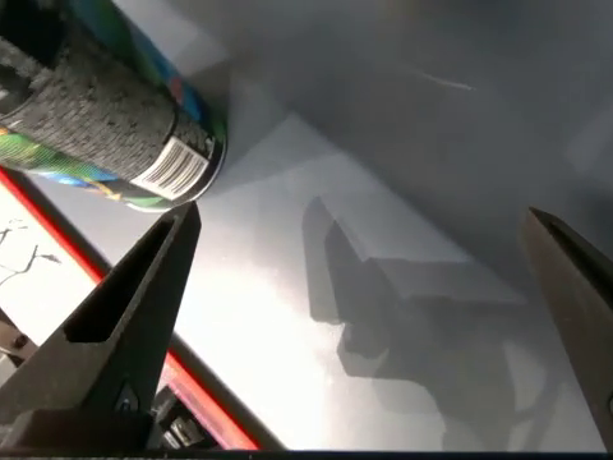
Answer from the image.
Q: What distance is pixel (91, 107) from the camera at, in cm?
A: Approximately 12.9cm.
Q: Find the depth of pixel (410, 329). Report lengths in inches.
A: Estimated at 7.6in.
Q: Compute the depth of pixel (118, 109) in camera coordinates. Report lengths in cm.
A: Maybe 13.9cm.
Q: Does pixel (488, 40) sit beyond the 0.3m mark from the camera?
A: No
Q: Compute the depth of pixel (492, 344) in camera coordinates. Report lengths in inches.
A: It's roughly 7.3in from the lens.
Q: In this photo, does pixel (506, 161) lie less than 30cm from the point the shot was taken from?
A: Yes
